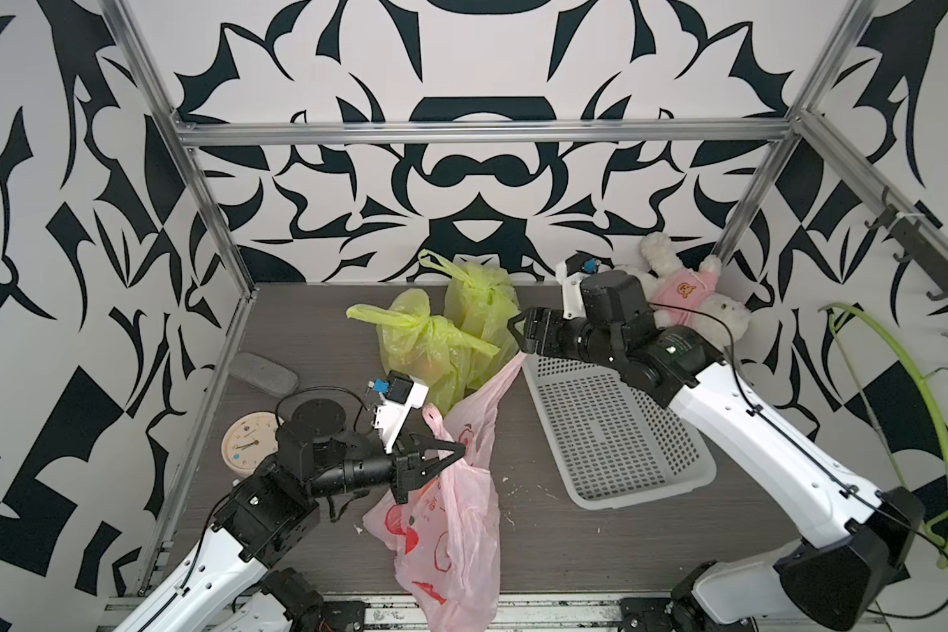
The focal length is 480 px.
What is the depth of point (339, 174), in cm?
101.7
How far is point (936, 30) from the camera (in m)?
0.680
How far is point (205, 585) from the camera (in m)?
0.455
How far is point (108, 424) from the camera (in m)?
0.786
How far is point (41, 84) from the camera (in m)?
0.695
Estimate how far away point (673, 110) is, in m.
0.941
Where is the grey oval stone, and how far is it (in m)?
(277, 381), 1.008 m
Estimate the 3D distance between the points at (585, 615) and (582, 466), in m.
0.250
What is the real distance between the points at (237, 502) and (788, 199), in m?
1.115
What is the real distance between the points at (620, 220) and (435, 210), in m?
0.436
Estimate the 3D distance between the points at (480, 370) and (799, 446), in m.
0.595
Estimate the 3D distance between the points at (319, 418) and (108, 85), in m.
0.704
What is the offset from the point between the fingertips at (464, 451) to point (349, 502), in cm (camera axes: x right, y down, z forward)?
-14.5, 6.0, -1.7
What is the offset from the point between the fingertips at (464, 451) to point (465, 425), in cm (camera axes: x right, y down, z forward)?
0.5, 0.0, 18.4
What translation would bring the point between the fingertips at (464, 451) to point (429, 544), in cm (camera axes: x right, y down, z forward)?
-5.0, 15.9, 8.6
